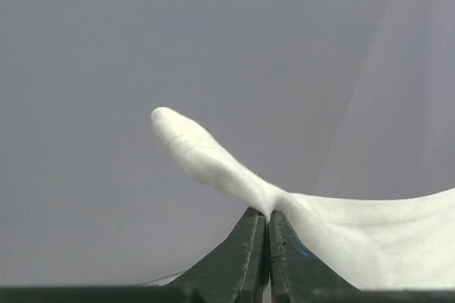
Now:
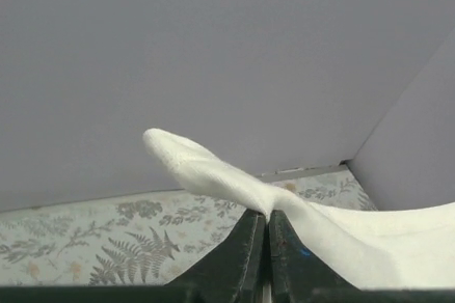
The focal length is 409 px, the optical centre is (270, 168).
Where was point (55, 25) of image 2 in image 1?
[9, 164]
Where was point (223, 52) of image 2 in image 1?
[153, 161]
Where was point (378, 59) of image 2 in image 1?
[290, 143]
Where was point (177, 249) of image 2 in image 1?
out of view
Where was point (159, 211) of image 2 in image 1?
out of view
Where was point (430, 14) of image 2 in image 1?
[322, 100]
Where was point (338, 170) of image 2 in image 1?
hidden
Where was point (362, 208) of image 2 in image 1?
hidden
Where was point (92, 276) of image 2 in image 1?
out of view
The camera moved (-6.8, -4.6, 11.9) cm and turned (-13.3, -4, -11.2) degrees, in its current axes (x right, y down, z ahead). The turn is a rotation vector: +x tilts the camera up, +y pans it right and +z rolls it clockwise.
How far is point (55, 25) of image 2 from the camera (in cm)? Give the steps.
Match in image 1: (9, 164)
Lens distortion: small
Without the rotation = (9, 164) rotated by (13.3, 4, 11.2) degrees = (52, 21)
Disparity in y = 21 − 25 = -4 px, too small to triangulate
Depth by eye ≈ 47.1 cm
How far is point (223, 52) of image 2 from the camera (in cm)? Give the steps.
Match in image 1: (153, 161)
Lens distortion: small
Without the rotation = (153, 161) rotated by (13.3, 4, 11.2) degrees = (193, 45)
Disparity in x = 193 − 223 = -30 px
Pixels from centre = 193 − 270 = -77 px
Depth = (focal length × move right − pixels from centre × move ahead) / disparity = (409 × (-6.8) − (-77) × 11.9) / (-30) = (-2781.2 − (-916.3)) / (-30) = -1864.9 / (-30) = 62.2 cm
